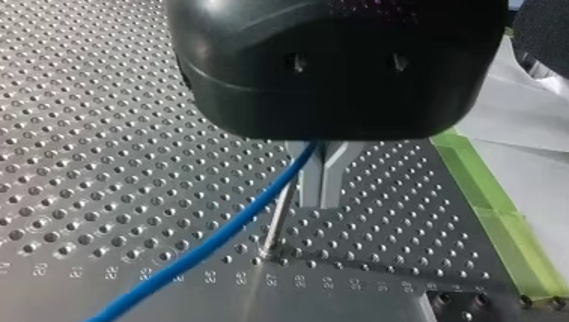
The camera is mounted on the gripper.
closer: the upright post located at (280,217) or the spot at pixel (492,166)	upright post located at (280,217)
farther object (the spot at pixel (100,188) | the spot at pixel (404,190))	spot at pixel (404,190)
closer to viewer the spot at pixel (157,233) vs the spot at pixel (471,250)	spot at pixel (157,233)
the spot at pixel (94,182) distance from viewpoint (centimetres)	33.2
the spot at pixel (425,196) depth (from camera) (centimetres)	41.2
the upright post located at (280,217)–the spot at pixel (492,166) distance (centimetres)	29.0
